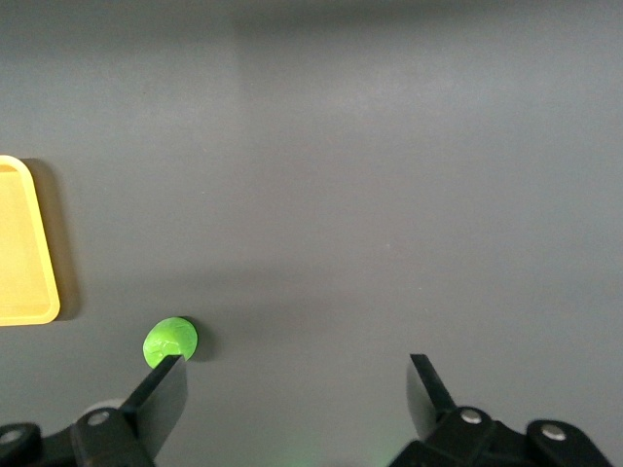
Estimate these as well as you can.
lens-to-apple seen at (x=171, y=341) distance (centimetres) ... 55.6
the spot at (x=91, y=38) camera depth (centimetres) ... 53.2
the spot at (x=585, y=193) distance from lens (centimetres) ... 54.9
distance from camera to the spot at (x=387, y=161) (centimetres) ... 55.1
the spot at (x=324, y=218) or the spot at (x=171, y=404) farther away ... spot at (x=324, y=218)
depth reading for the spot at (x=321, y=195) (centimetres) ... 56.4
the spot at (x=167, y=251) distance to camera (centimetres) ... 59.3
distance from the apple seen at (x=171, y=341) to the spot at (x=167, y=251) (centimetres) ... 13.9
